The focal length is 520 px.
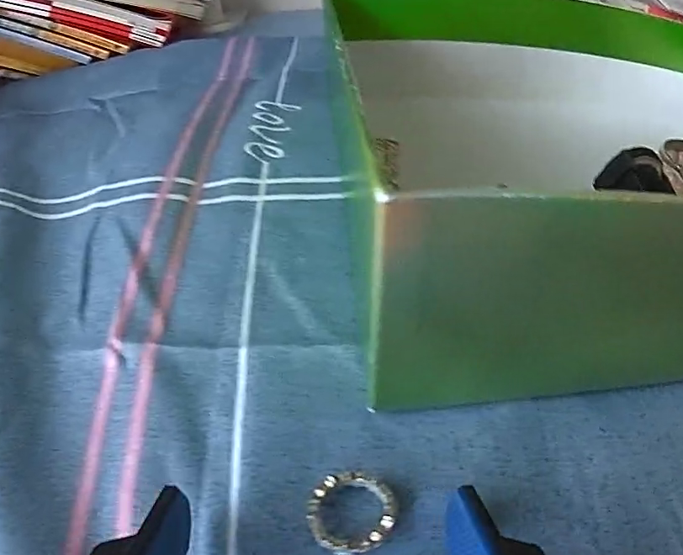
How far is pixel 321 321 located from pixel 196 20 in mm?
347

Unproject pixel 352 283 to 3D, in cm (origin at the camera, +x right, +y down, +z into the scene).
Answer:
(0.4, 0.2, 18.1)

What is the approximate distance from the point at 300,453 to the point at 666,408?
0.12 metres

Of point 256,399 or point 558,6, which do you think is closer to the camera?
point 256,399

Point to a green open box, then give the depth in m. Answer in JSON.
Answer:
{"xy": [636, 300], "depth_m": 0.114}

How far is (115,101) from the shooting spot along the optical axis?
31.9 cm

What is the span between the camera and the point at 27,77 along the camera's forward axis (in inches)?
14.81

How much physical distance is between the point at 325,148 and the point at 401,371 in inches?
6.00

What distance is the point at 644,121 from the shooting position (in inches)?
11.04

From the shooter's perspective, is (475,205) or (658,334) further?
(658,334)

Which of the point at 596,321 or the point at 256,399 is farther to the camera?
the point at 256,399

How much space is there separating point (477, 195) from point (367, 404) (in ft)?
0.25

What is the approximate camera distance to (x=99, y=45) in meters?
0.37

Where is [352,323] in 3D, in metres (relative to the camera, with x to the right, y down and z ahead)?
(0.004, 0.015, 0.168)

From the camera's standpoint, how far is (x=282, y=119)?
0.28 metres

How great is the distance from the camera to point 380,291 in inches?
4.23

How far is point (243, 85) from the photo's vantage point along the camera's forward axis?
0.31 meters

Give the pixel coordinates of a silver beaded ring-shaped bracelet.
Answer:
(356, 520)

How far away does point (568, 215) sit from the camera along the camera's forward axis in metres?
0.10
